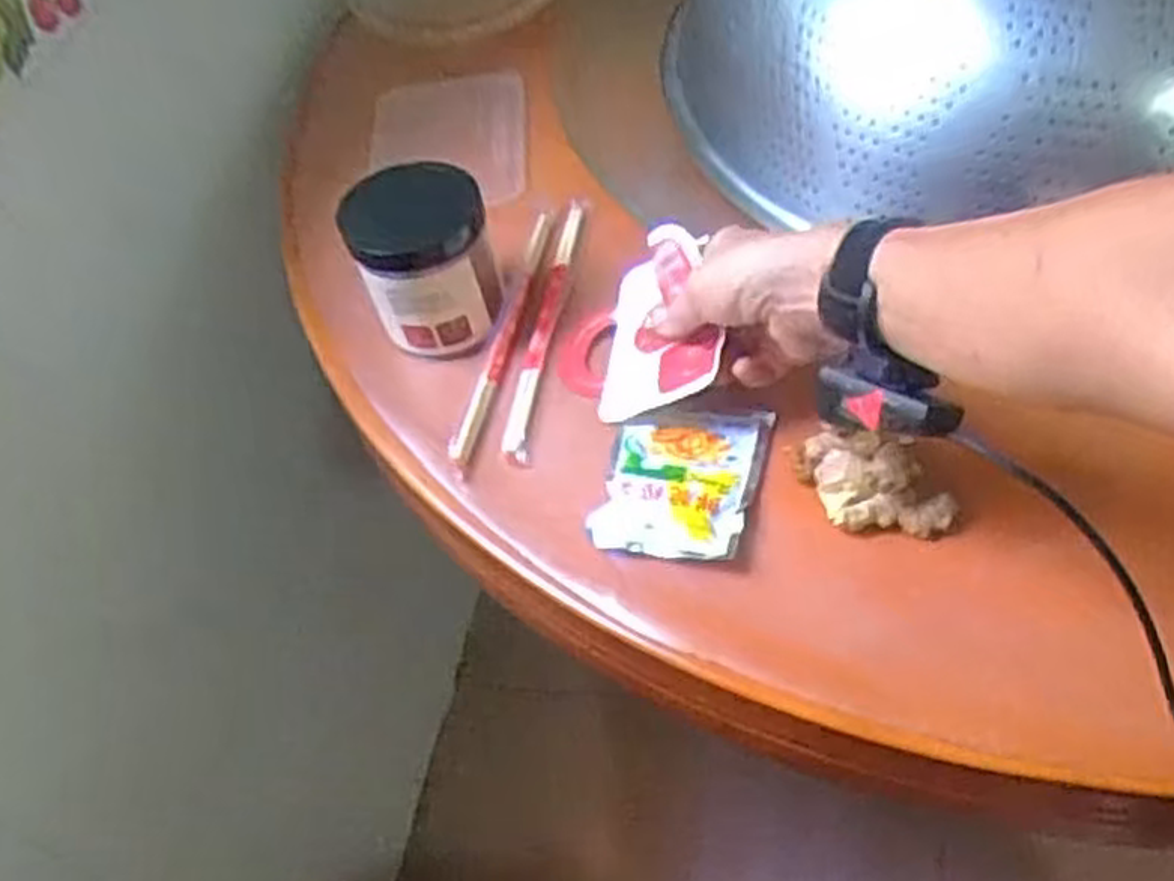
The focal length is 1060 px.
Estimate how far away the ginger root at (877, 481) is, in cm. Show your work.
Edges: (796, 471), (957, 503)
Real size ≈ 8.9 cm
Size in the image = √((957 - 796)² + (503 - 471)²) = 164 px
Depth = focal length × real size / size in the image = 1060 × 8.9 / 164 = 57.5 cm
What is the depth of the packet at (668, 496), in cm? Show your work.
Edges: (586, 516), (749, 515)
Real size ≈ 9.2 cm
Size in the image = √((749 - 586)² + (516 - 515)²) = 163 px
Depth = focal length × real size / size in the image = 1060 × 9.2 / 163 = 59.8 cm
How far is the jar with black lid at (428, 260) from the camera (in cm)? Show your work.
Edges: (418, 160), (418, 358)
Real size ≈ 12.1 cm
Size in the image = 358 - 160 = 198 px
Depth = focal length × real size / size in the image = 1060 × 12.1 / 198 = 64.8 cm
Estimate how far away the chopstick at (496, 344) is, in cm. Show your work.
Edges: (550, 213), (455, 470)
Real size ≈ 17.4 cm
Size in the image = √((550 - 455)² + (470 - 213)²) = 274 px
Depth = focal length × real size / size in the image = 1060 × 17.4 / 274 = 67.3 cm
